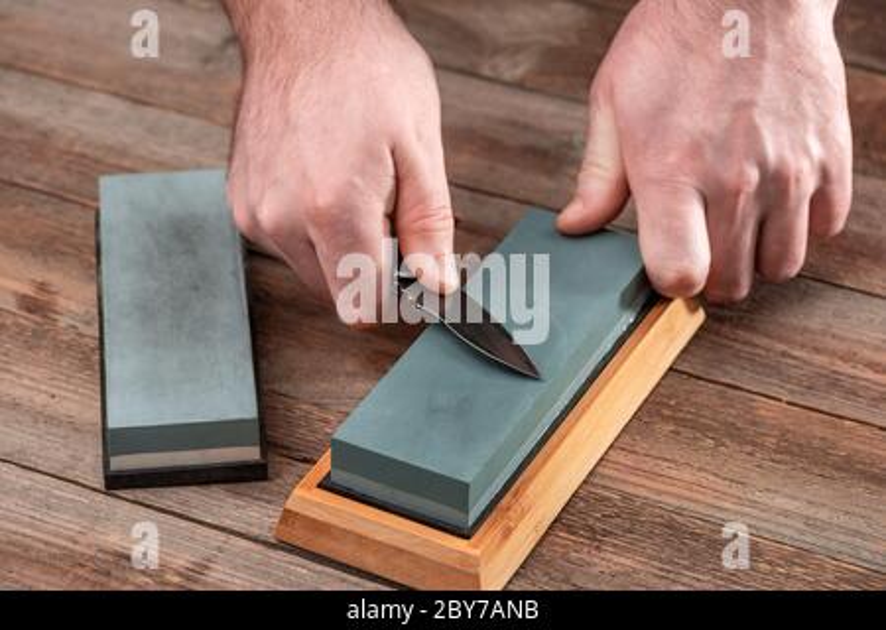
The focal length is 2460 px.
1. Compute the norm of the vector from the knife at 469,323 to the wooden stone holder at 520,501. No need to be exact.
roughly 8 centimeters
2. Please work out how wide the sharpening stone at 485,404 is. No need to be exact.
Best guess: 6 centimeters.
